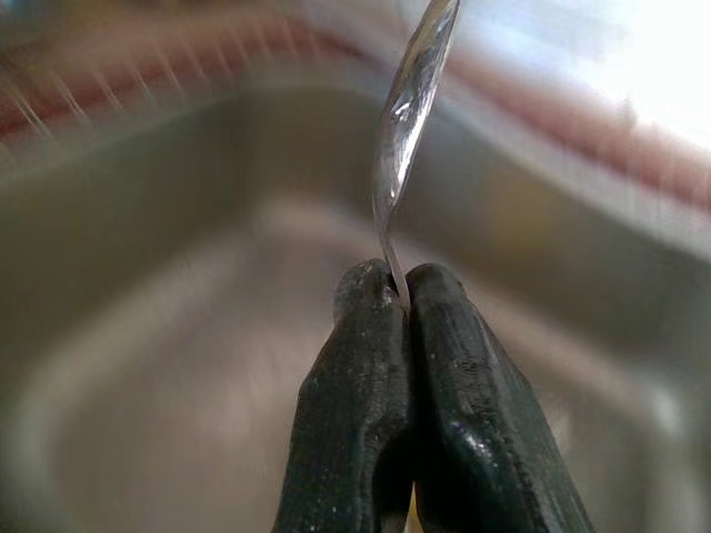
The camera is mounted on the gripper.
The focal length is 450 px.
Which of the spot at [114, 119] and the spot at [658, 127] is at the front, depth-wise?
the spot at [114, 119]
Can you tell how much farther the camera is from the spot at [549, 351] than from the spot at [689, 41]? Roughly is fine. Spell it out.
seven centimetres
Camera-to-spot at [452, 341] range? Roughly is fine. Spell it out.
six centimetres
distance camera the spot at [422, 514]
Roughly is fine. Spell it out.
six centimetres
